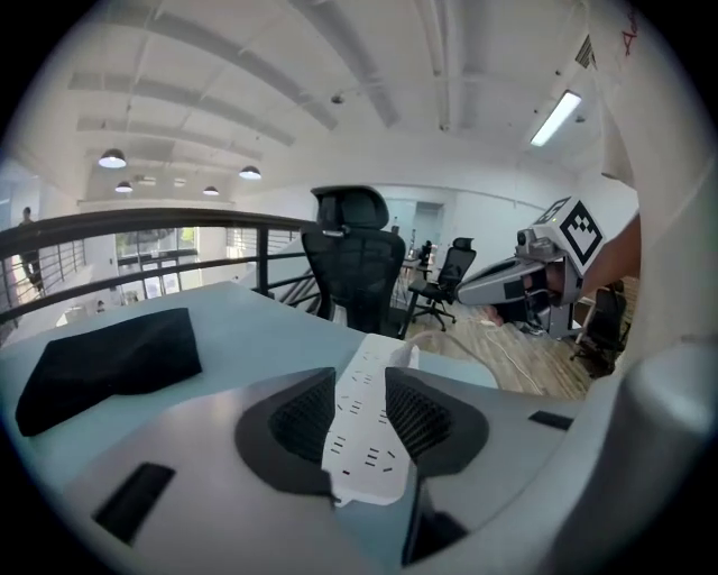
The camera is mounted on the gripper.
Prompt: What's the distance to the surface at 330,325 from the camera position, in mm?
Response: 357 millimetres

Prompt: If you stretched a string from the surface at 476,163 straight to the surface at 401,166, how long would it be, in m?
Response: 1.539 metres

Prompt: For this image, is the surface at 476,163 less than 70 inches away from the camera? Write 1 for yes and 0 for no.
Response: 0

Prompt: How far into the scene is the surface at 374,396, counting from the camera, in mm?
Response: 163 millimetres

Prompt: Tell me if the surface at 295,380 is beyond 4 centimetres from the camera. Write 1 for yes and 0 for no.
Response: 1

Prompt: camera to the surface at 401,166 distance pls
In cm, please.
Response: 312.8 centimetres

